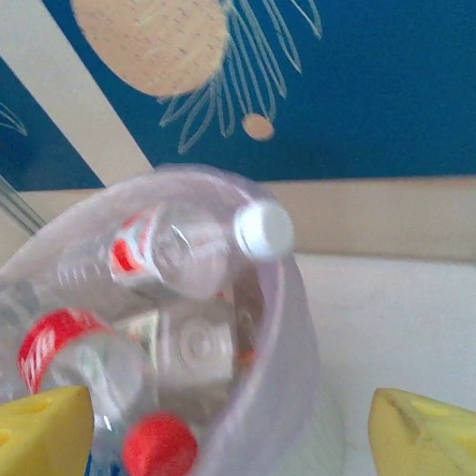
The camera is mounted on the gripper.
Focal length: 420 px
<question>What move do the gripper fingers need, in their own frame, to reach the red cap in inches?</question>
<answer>Left 1.1 inches, down 3.0 inches and forward 1.9 inches</answer>
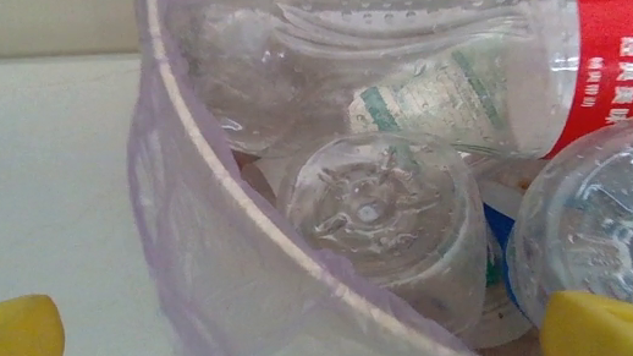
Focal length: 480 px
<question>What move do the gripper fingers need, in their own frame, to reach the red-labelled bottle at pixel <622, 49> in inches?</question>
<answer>Right 3.2 inches, up 1.6 inches and forward 2.0 inches</answer>
